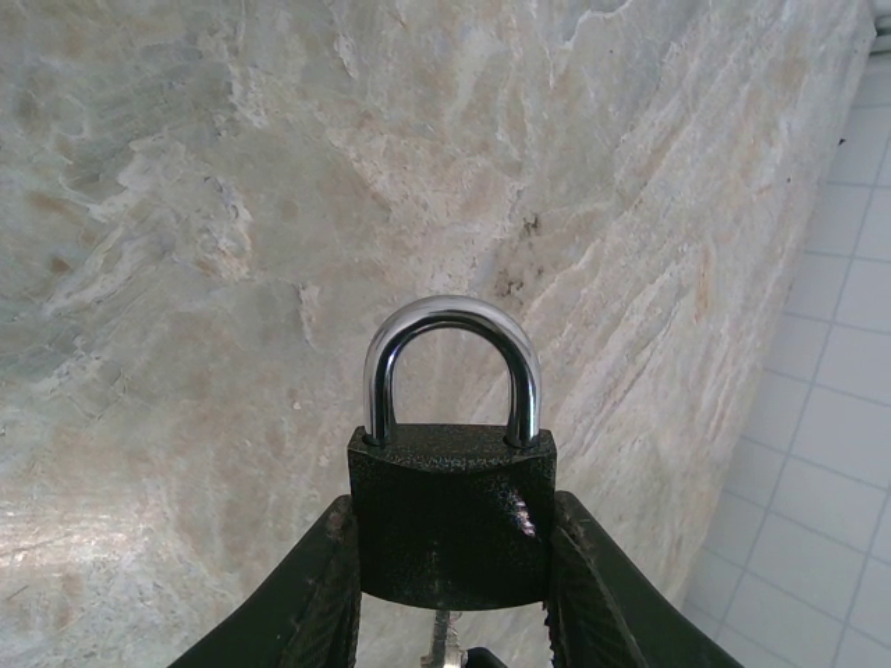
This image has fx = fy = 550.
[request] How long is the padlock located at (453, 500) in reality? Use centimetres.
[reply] It's 5 centimetres long.
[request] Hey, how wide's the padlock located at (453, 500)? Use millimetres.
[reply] About 34 millimetres.
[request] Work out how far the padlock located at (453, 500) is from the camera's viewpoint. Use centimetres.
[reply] It's 9 centimetres away.
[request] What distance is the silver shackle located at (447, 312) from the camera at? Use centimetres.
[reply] 9 centimetres, roughly.
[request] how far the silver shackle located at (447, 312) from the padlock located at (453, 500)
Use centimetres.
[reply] Somewhere around 3 centimetres.
